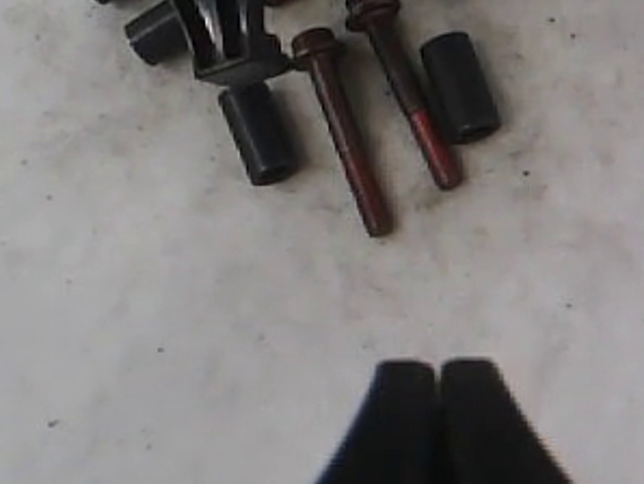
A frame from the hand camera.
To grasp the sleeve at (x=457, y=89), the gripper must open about 18 millimetres.
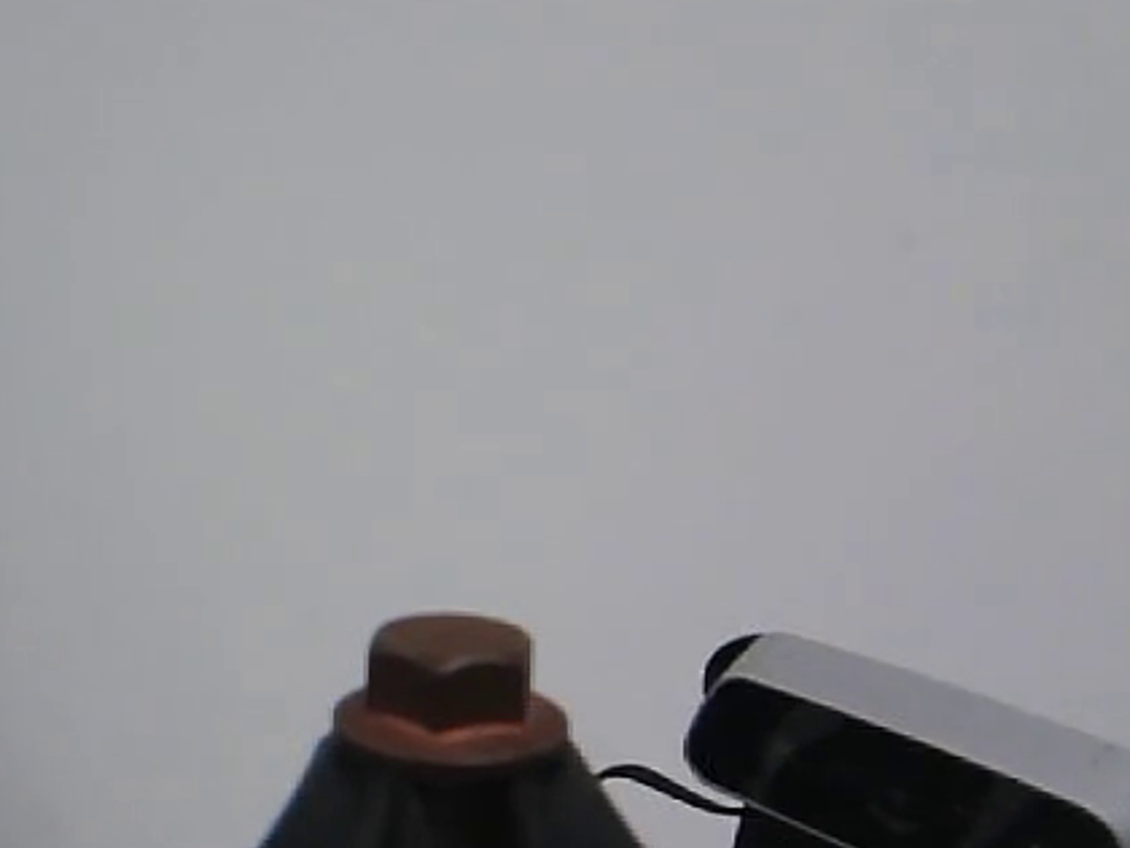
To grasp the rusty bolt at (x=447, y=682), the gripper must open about 14 millimetres.
